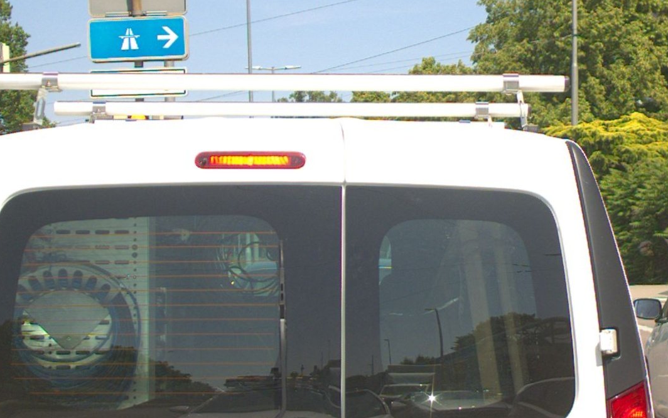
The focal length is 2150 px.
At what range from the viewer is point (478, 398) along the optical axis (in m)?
4.97

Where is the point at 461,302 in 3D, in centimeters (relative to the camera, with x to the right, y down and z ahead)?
(29, 21, 494)

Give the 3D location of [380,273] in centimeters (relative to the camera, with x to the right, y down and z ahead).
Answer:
(9, 13, 443)

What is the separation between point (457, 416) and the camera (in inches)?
211

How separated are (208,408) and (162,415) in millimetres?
596

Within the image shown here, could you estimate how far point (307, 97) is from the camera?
4.68 meters

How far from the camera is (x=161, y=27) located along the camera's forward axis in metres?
26.3

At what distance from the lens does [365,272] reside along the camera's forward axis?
436 centimetres

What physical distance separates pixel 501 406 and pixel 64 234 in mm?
1048

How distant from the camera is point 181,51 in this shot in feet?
86.5

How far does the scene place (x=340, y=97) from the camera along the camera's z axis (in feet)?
15.4

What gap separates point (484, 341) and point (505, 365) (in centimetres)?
7

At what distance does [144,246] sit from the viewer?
483 centimetres

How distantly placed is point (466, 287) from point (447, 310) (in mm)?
154

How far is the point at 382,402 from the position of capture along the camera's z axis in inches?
171

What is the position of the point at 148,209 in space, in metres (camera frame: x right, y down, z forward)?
(-0.38, 0.00, 4.47)
